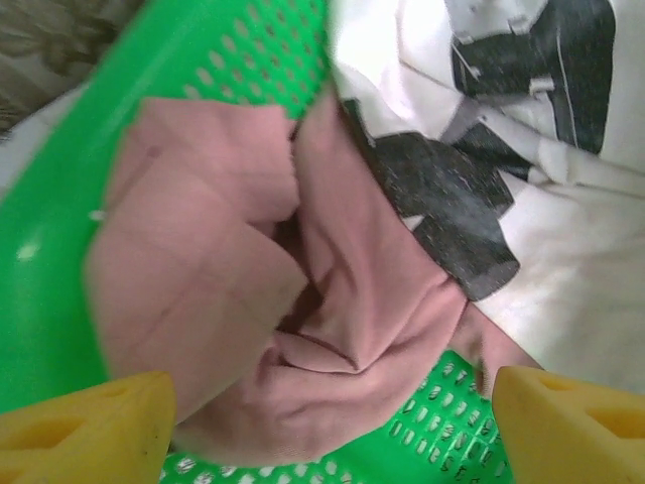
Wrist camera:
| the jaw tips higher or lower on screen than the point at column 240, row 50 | lower |
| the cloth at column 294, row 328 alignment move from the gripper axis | left: 1.6 centimeters and down: 4.0 centimeters |
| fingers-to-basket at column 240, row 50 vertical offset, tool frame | up: 7.3 centimeters |
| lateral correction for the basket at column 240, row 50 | left: 3.3 centimeters |
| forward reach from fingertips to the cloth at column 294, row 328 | 7.3 centimeters |
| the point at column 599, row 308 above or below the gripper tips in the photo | above |
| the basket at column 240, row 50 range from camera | 14.2 centimeters |
